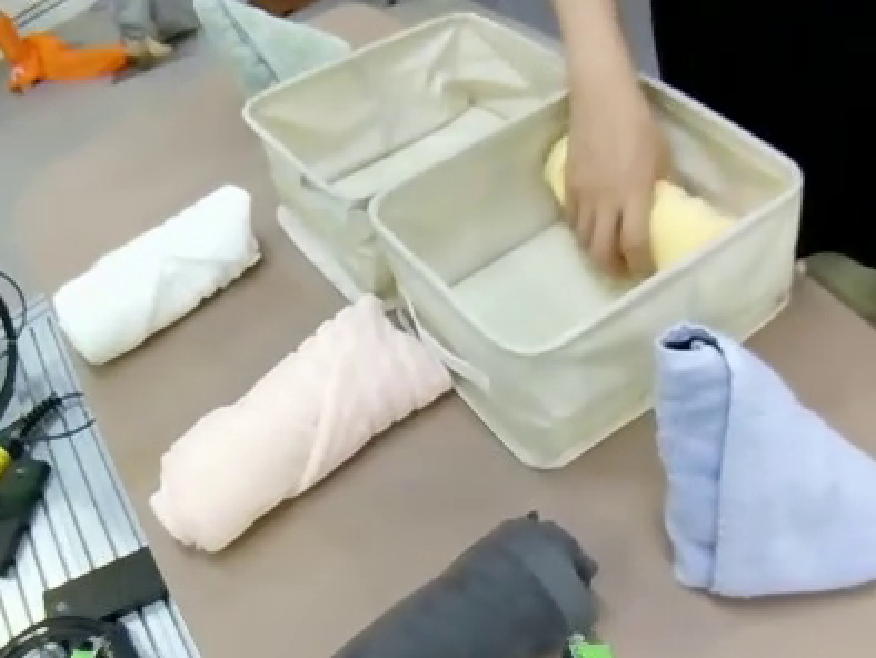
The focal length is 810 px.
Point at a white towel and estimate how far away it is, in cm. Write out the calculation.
Position in the image: (152, 281)
Edge pixels: (68, 334), (251, 216)
Size in pixels = √((251 - 68)² + (334 - 216)²) = 218 px
True size ≈ 20.9 cm
Depth = focal length · true size / size in pixels = 810 · 20.9 / 218 = 77.7 cm
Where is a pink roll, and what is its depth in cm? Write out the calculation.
Position in the image: (359, 376)
Edge pixels: (158, 517), (412, 338)
Size in pixels = √((412 - 158)² + (517 - 338)²) = 311 px
True size ≈ 23.8 cm
Depth = focal length · true size / size in pixels = 810 · 23.8 / 311 = 62.0 cm
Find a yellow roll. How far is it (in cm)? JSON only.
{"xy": [685, 221], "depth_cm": 56.6}
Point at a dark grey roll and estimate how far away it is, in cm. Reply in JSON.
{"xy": [508, 603], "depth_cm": 46.3}
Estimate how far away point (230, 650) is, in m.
0.574
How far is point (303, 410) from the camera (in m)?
0.594
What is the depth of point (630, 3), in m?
2.571
